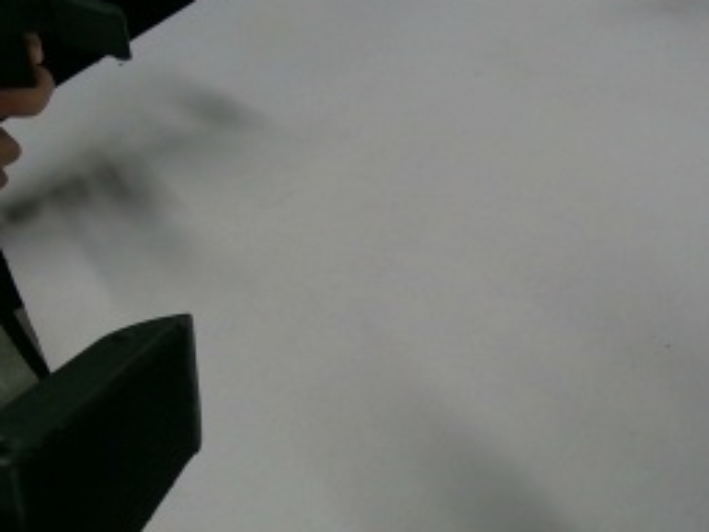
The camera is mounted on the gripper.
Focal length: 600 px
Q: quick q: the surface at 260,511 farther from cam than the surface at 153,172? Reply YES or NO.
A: NO
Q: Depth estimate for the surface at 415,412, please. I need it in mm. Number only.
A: 191
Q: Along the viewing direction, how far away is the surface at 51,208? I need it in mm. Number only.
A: 394
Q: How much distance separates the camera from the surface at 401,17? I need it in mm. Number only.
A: 382
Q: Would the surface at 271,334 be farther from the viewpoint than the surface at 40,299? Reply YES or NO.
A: NO
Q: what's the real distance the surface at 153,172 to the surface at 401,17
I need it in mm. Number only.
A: 180
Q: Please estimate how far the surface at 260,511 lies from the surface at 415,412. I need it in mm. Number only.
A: 58
